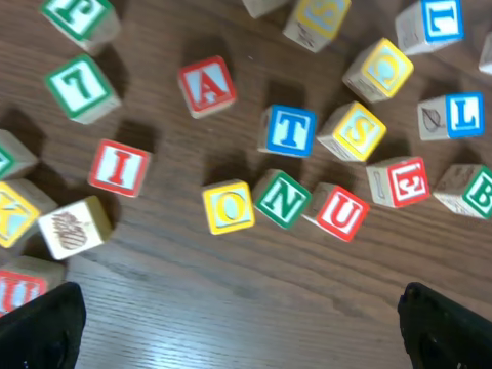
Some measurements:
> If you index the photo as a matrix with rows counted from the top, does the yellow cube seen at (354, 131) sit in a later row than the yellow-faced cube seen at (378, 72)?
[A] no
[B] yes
[B]
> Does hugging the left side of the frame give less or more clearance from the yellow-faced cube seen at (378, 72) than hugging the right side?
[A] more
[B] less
[A]
